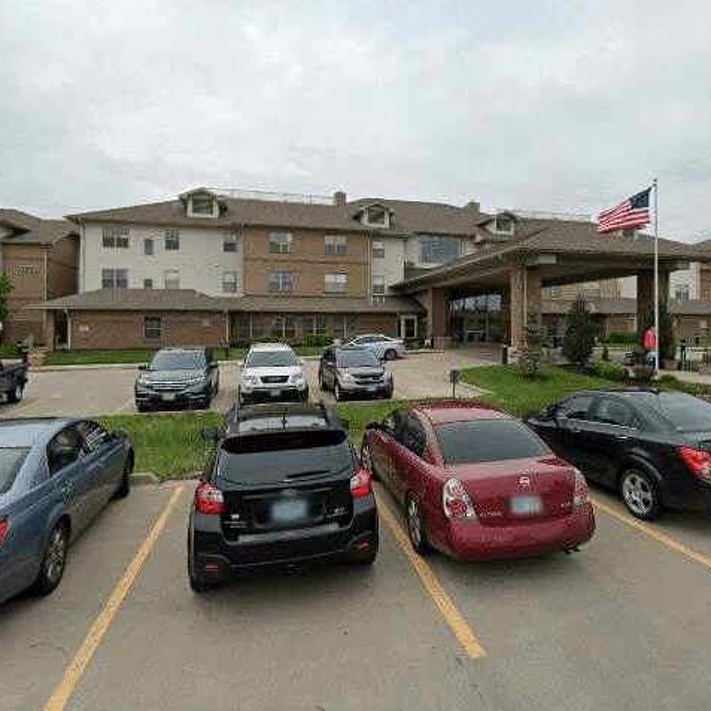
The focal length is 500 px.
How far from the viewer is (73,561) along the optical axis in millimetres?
5807

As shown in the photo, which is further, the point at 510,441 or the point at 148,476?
the point at 148,476

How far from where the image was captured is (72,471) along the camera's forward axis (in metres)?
5.91

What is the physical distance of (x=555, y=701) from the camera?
10.9 feet

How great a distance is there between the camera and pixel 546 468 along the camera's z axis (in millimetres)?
4871

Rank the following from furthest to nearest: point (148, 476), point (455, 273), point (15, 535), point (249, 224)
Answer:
point (249, 224) → point (455, 273) → point (148, 476) → point (15, 535)

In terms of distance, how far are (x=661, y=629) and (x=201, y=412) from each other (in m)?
12.3

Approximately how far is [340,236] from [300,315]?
7.62m

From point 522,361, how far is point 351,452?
15.7m

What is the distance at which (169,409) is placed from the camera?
1483 centimetres

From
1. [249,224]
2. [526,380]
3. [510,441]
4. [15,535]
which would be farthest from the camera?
[249,224]

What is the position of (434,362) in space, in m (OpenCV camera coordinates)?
(4.33, 0.34, 26.68)

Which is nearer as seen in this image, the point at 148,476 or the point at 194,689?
the point at 194,689

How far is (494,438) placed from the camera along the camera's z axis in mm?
5474

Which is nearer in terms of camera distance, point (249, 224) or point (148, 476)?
point (148, 476)

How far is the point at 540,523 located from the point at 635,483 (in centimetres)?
257

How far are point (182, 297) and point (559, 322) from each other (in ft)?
102

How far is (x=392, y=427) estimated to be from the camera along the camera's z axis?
23.1ft

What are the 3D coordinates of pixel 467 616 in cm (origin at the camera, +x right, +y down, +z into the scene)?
(98, 223, 437)

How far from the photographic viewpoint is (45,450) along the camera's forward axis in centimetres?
554

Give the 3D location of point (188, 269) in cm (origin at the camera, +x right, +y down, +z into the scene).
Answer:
(-1312, -700, 4046)

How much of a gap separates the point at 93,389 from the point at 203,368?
6386mm

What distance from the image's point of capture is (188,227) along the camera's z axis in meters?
40.3
